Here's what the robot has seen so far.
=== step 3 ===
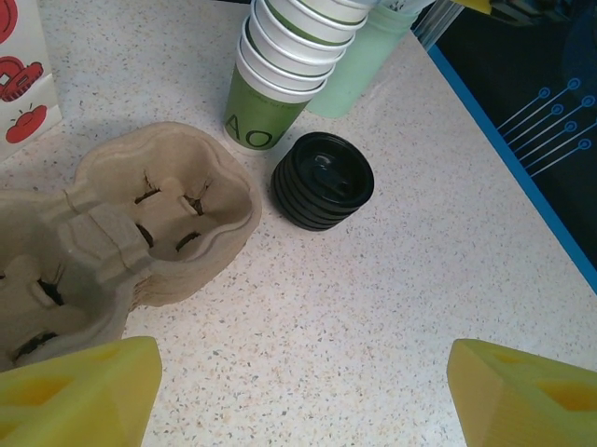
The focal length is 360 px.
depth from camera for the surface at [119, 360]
~3.0 in.
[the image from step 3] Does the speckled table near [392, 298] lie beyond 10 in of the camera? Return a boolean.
True
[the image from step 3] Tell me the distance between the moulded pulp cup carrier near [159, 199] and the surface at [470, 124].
~22.8 in.
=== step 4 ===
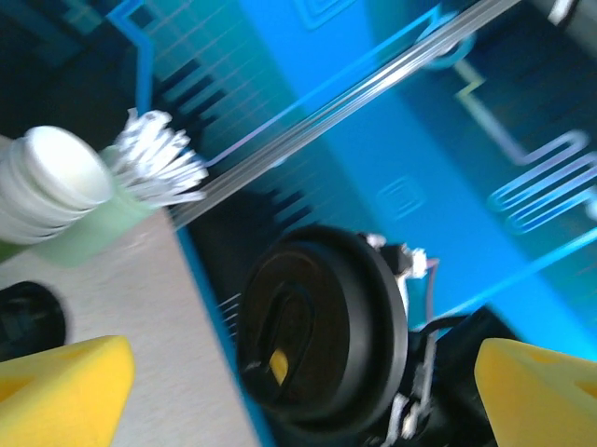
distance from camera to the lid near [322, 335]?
~5.3 in.
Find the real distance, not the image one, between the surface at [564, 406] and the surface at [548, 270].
~28.0 in.
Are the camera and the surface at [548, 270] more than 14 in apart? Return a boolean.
True
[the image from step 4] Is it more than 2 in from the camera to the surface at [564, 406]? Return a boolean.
True
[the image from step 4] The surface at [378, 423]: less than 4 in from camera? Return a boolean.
False
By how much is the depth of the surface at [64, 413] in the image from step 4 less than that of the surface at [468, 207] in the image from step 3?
18.1 in.
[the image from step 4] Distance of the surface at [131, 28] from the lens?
~19.7 in.
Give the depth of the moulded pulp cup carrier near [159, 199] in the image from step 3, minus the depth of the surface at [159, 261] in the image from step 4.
-18.0 in.
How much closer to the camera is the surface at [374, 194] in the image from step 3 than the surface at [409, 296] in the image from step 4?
9.2 in.
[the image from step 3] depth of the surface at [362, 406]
~12.8 in.
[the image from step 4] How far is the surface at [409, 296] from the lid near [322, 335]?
~23.7 in.
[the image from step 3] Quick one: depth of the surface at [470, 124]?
~25.4 in.
